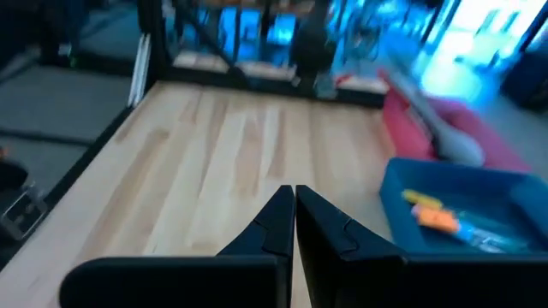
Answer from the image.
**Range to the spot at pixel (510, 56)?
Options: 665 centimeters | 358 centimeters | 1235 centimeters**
358 centimeters

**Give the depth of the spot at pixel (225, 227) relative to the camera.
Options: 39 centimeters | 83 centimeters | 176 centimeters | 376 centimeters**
39 centimeters

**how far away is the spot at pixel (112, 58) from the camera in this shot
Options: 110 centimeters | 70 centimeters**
70 centimeters

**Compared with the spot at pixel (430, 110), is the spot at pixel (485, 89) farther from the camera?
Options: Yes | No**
Yes

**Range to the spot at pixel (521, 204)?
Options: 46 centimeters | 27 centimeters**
46 centimeters

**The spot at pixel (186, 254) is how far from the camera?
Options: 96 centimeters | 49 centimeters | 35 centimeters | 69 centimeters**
35 centimeters

